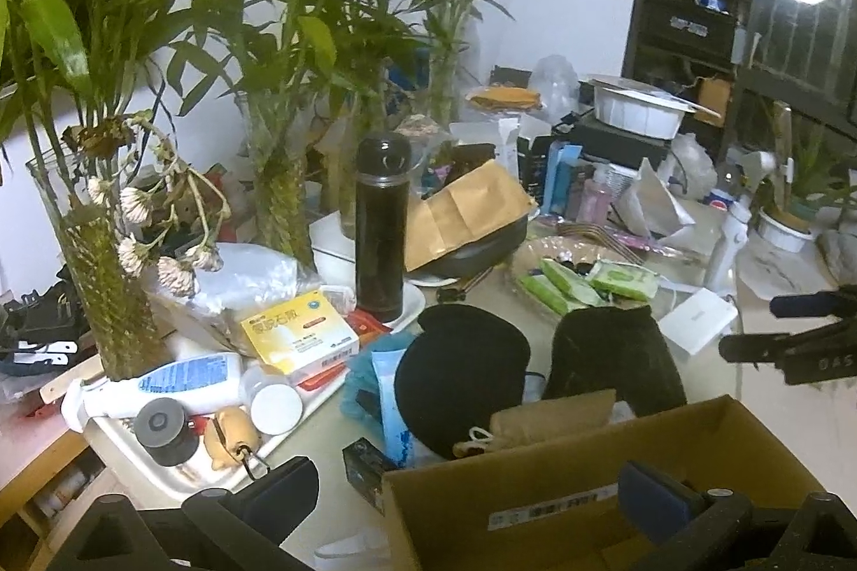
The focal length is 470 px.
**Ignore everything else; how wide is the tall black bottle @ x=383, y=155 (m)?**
Roughly 0.059 m.

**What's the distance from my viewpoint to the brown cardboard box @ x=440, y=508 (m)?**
Roughly 0.262 m.

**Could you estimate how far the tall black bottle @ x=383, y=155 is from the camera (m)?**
Roughly 0.484 m.

